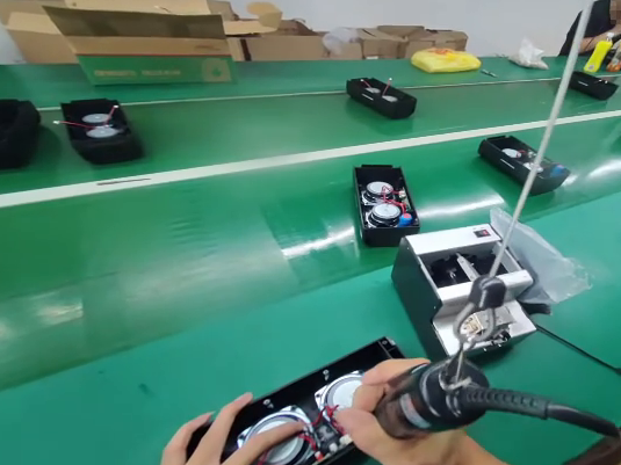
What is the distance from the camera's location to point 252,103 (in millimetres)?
1086

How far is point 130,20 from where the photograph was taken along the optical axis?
983mm

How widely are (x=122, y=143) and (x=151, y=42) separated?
0.438 meters

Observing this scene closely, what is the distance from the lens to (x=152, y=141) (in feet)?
3.116

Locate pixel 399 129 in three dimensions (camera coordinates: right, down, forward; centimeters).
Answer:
(26.0, -40.6, 103.9)

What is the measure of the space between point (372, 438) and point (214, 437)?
178 millimetres

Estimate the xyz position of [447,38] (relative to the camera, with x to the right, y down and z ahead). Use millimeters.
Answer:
(1081, -2124, 2695)

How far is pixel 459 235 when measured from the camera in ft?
1.425

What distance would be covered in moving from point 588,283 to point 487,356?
21.7 centimetres

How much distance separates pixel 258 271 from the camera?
627mm

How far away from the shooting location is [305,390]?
43.9 cm

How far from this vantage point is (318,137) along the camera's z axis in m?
1.021

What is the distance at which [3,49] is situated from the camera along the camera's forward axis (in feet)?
6.934

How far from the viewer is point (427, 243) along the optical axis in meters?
0.431

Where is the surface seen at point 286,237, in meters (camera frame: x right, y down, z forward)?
(-0.034, 0.010, 0.680)
